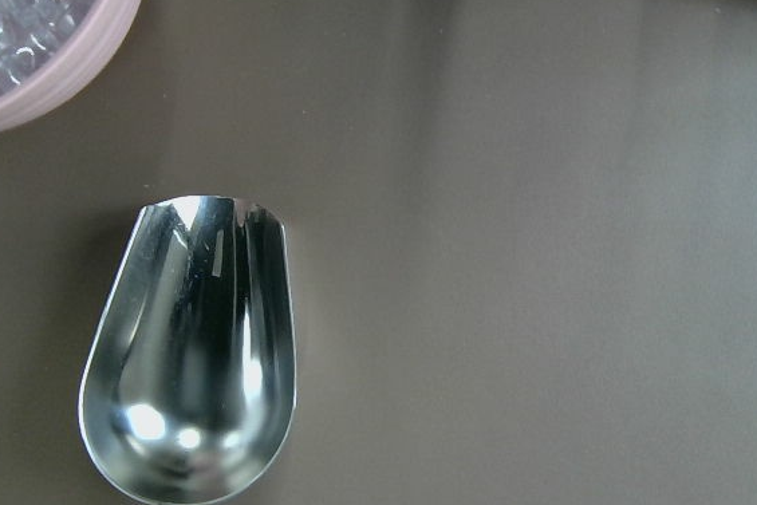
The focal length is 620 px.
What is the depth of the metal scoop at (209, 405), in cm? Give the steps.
True size: about 9.6 cm
Opposite edges: (86, 369), (288, 428)
Apparent size = sqrt((288 - 86)^2 + (428 - 369)^2) = 210 px
Depth = focal length * true size / apparent size = 620 * 9.6 / 210 = 28.3 cm
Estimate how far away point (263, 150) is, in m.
0.32
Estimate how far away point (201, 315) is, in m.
0.30
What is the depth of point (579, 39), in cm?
32.6
